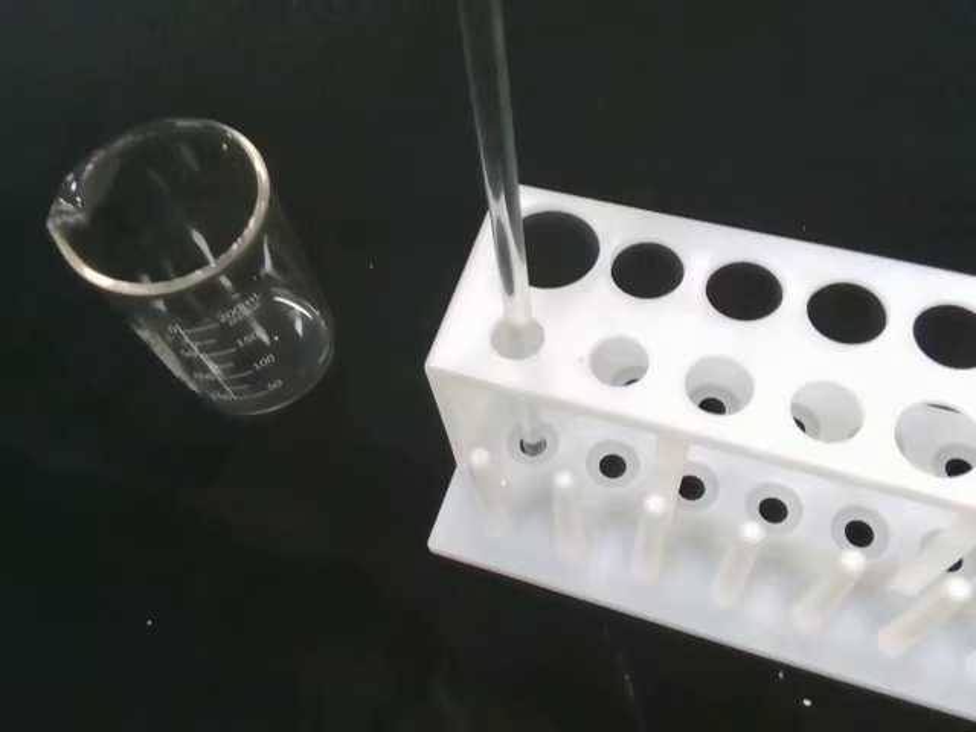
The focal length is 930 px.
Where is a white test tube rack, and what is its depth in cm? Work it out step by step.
Pixel: (795, 526)
Edge pixels: (682, 630), (764, 236)
Size in the image = √((764 - 682)² + (630 - 236)²) = 402 px
Real size ≈ 13.1 cm
Distance from the camera = focal length × real size / size in the image = 930 × 13.1 / 402 = 30.3 cm
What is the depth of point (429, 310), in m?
0.381
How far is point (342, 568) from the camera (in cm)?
33.4
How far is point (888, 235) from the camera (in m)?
0.378
